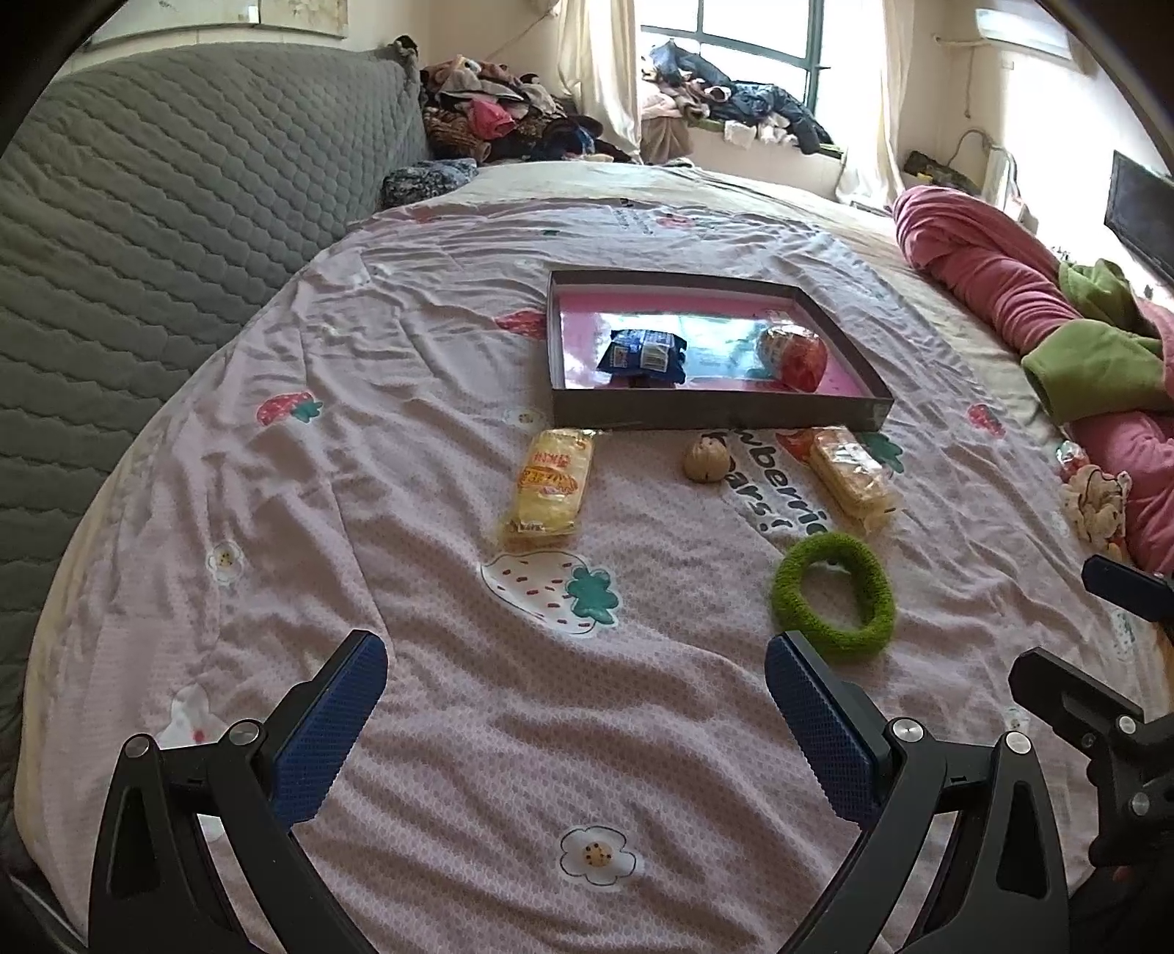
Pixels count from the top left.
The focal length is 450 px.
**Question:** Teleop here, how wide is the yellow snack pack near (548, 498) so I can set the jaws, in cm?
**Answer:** 3.8 cm

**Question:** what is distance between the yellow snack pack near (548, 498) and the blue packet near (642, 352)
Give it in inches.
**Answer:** 6.6 in

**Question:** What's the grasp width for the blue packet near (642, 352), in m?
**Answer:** 0.064 m

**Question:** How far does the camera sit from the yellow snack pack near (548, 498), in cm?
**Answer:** 25.3 cm

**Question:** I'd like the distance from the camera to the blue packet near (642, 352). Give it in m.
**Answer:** 0.352 m

